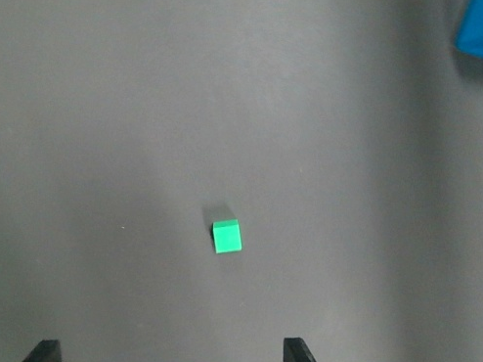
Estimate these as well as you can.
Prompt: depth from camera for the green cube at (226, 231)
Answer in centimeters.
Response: 53.4

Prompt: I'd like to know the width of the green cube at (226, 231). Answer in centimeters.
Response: 3.9

